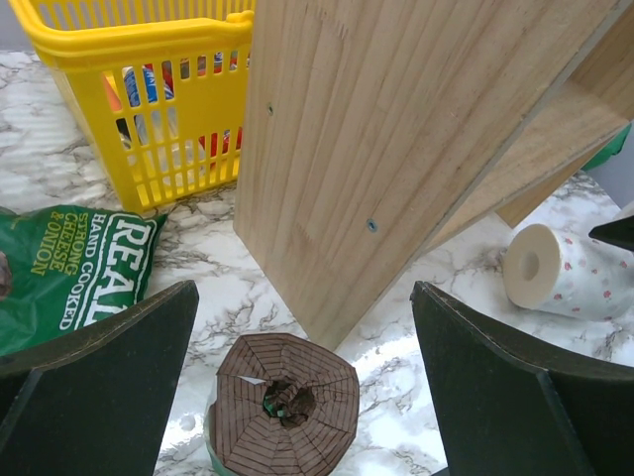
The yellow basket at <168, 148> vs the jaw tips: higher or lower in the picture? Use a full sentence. The yellow basket at <168, 148> is higher in the picture.
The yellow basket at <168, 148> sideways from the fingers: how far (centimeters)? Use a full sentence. To be in line with the yellow basket at <168, 148>, the fingertips should slide 14.7 cm to the left.
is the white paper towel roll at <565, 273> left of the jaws no
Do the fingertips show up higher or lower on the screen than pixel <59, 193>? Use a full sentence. In the image, the fingertips appear lower than pixel <59, 193>.
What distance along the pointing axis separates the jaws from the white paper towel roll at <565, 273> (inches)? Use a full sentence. For the fingertips to be even with the white paper towel roll at <565, 273>, the arm must advance 7.2 in.
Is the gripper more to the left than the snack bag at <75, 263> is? no
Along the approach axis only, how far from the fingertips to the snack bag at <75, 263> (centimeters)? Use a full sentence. The approach-axis offset between the TCP and the snack bag at <75, 263> is 14.7 cm.
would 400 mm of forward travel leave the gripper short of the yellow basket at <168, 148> no
